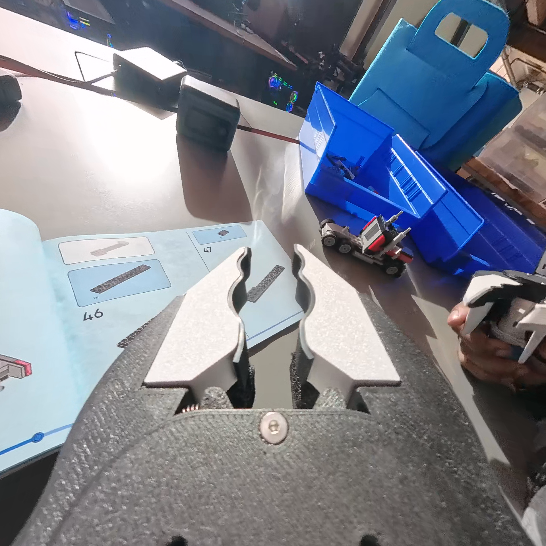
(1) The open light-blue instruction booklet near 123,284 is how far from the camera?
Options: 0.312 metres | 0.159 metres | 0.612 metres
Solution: 0.159 metres
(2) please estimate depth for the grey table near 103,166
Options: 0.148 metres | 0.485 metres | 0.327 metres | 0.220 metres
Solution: 0.220 metres
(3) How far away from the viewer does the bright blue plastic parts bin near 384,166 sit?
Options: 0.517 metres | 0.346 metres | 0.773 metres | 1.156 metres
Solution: 0.517 metres
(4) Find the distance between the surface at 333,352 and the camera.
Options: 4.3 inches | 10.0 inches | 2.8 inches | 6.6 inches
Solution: 2.8 inches
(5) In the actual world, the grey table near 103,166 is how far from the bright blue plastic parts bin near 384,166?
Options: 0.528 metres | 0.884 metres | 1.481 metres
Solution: 0.528 metres
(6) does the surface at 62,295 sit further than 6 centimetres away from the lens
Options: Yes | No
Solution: Yes
